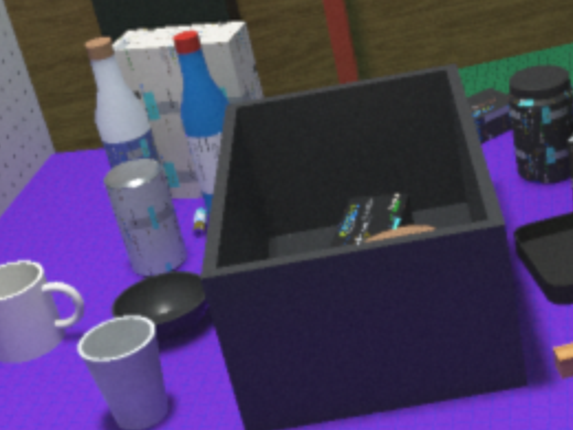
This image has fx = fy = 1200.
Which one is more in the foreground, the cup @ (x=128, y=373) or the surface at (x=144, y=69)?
The cup @ (x=128, y=373).
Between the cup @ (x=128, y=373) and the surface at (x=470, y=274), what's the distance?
Roughly 0.33 metres.
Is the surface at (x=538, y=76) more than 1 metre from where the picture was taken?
Yes.
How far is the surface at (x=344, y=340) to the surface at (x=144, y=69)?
Roughly 0.57 metres.
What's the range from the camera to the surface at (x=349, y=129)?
Roughly 1.35 metres.
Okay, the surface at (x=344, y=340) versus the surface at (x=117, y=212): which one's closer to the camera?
The surface at (x=344, y=340).
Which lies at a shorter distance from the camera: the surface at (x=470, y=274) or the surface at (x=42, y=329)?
The surface at (x=470, y=274).
